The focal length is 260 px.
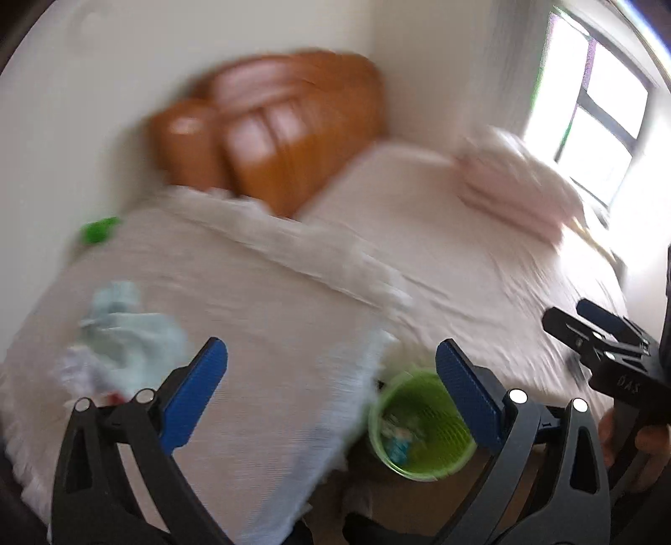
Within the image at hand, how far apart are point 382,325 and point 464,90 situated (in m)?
1.646

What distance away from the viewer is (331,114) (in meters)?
0.893

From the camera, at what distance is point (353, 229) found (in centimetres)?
89.9

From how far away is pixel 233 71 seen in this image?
1.568 ft

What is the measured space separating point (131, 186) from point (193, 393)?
617 mm

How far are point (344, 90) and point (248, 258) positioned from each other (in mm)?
996

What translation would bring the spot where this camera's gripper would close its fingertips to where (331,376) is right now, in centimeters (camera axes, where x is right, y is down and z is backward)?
(0.1, 7.8, -13.9)

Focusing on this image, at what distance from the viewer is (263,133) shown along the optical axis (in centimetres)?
62.8

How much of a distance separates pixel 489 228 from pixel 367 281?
3.118ft

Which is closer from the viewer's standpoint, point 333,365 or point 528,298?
point 333,365

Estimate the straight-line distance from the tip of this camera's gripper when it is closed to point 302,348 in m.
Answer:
0.169

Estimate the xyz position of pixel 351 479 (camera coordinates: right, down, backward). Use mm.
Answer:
(80, 785, -751)

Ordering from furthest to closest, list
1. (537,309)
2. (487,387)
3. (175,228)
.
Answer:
1. (537,309)
2. (175,228)
3. (487,387)

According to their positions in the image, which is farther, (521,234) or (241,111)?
(521,234)

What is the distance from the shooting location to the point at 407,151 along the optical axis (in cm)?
140.6

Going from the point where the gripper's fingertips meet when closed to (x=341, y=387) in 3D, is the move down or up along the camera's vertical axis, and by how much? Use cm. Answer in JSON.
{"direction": "down", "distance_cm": 9.3}

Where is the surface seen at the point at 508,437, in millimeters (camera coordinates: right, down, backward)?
(49, 45, -47)

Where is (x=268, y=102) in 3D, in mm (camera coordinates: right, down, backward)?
(-183, -499, -620)

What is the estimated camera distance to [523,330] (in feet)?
2.165

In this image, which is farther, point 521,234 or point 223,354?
point 521,234

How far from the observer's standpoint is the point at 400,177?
1180mm

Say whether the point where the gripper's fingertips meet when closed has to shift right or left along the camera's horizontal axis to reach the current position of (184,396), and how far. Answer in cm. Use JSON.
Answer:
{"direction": "left", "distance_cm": 5.0}

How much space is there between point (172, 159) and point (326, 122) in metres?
0.645

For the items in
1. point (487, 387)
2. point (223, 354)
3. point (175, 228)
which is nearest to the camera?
point (487, 387)

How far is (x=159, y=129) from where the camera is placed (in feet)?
1.266

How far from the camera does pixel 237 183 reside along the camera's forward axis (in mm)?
612

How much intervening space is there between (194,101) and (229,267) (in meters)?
0.434
